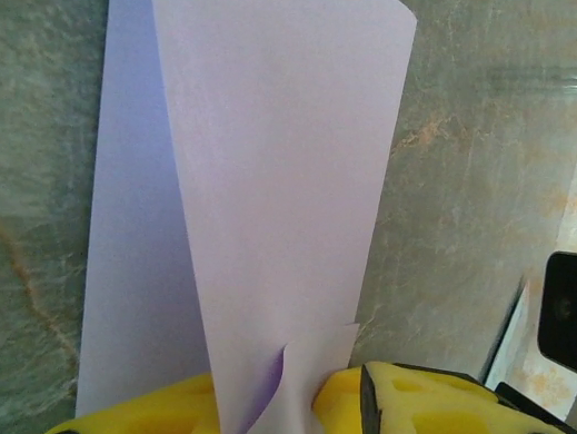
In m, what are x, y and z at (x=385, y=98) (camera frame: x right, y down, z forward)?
(0.032, -0.039, 0.142)

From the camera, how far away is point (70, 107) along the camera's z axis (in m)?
0.068

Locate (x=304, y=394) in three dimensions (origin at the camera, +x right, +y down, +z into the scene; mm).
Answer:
(5, 56, 136)

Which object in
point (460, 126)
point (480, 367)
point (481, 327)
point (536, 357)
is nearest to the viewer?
point (460, 126)

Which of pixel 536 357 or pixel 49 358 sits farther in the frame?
pixel 536 357

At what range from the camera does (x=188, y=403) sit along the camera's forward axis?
0.074 m

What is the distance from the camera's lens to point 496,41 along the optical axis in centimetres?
22.2

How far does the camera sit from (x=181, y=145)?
0.278 ft

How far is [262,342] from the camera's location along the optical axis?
4.60 inches

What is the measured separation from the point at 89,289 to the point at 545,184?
462mm

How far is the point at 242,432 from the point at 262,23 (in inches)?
3.25

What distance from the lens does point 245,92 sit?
0.095 m

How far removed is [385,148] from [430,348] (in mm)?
136

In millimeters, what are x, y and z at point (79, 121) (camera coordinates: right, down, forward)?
(-32, -15, 69)

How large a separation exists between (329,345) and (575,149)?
0.586 m

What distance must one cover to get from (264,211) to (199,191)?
21 millimetres

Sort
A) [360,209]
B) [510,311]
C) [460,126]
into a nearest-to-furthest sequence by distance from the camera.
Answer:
[360,209] → [460,126] → [510,311]

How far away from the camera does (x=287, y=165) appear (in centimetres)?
11.1

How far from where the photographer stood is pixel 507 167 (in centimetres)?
29.2

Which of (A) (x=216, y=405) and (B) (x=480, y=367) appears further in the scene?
(B) (x=480, y=367)

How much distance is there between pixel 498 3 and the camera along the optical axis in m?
0.213

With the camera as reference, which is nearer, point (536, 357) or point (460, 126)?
point (460, 126)

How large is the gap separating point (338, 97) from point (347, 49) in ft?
0.043
